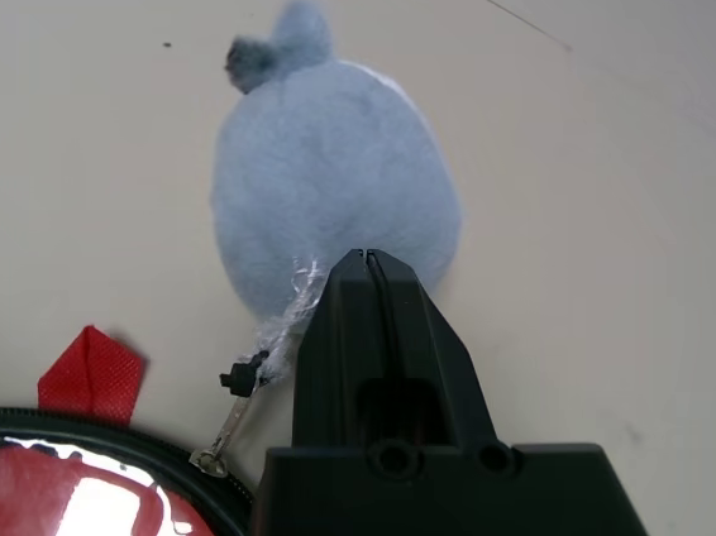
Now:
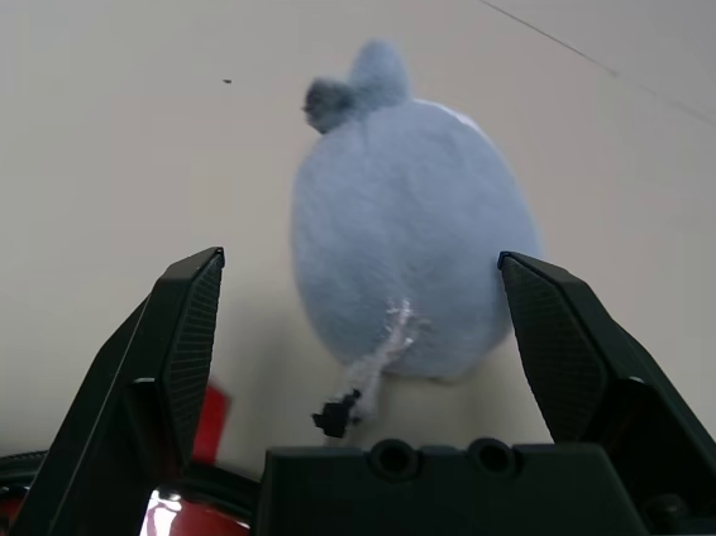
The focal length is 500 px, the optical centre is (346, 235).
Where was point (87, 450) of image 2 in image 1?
on the gripper
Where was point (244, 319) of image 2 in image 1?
[164, 284]
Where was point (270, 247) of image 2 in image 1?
[194, 215]
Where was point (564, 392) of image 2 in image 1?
on the gripper
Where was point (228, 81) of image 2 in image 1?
[161, 50]
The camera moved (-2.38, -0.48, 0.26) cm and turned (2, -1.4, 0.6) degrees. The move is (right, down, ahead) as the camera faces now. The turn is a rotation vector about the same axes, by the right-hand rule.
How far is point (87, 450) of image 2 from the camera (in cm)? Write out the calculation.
Same point in image 1: it moves with the camera, so can't triangulate
Depth ≈ 6.6 cm
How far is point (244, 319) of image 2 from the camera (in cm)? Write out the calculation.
Same point in image 1: (164, 284)
Lens distortion: small
With the camera's turn undone = (164, 284) rotated by (-2, 1.4, -0.6) degrees = (178, 303)
Disparity in x = 178 − 244 = -66 px
Pixels from centre = 178 − 346 = -168 px
Depth = (focal length × move right − pixels from centre × move ahead) / disparity = (500 × (-2.38) − (-168) × 0.26) / (-66) = (-1190 − (-43.68)) / (-66) = -1146.32 / (-66) = 17.4 cm
